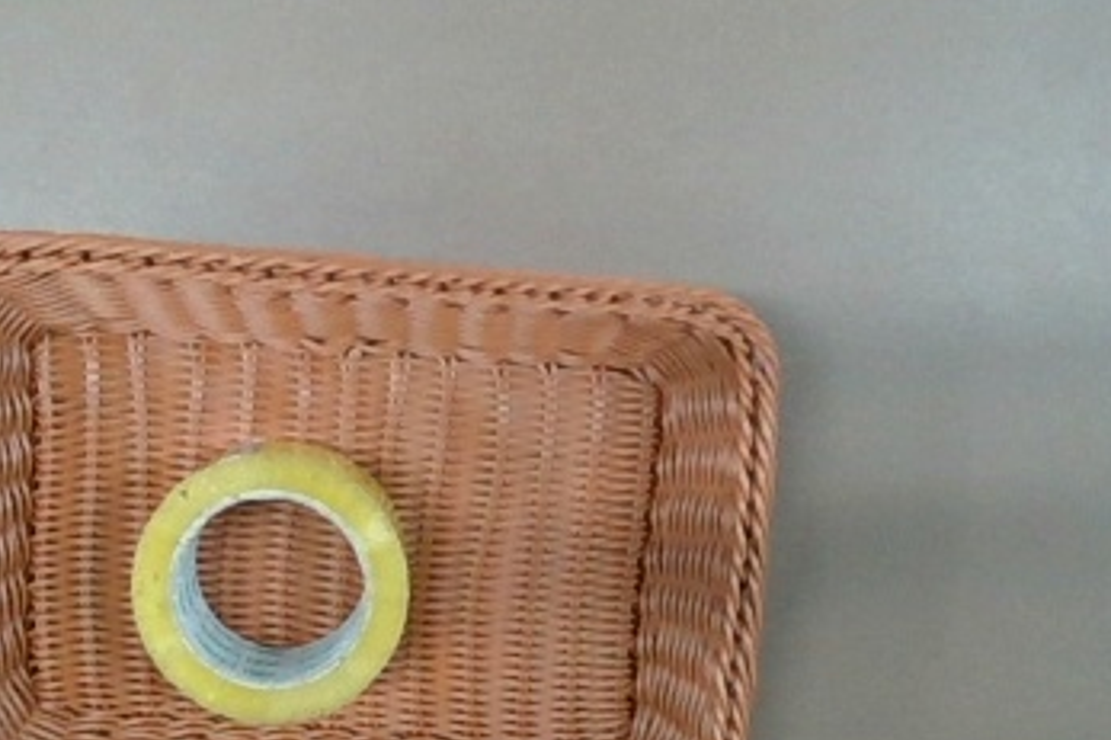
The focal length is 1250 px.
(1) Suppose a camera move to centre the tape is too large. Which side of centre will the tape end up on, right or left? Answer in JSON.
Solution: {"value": "right"}
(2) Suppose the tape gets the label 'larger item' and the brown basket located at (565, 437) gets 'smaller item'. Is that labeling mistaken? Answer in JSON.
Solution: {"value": "yes"}
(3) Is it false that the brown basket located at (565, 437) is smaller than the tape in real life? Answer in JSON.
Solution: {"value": "yes"}
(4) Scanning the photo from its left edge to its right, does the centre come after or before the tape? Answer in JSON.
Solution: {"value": "after"}
